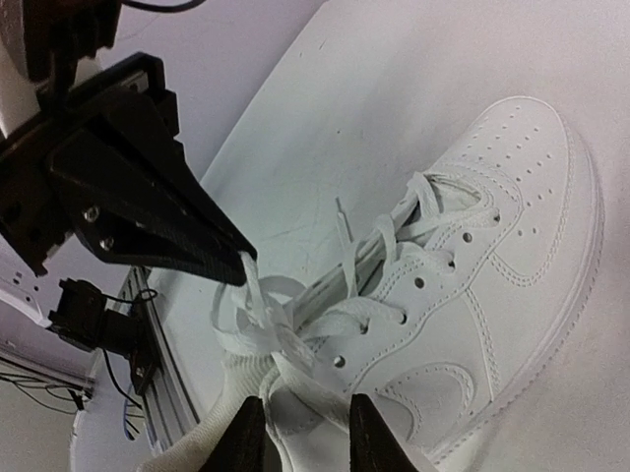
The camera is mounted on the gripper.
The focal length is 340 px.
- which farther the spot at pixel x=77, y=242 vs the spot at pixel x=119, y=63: The spot at pixel x=77, y=242.
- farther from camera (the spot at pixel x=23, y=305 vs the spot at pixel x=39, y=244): The spot at pixel x=23, y=305.
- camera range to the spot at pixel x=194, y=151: 61.8 centimetres.
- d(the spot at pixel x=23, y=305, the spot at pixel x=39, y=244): 33.8 centimetres.
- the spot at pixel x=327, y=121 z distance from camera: 37.4 centimetres.
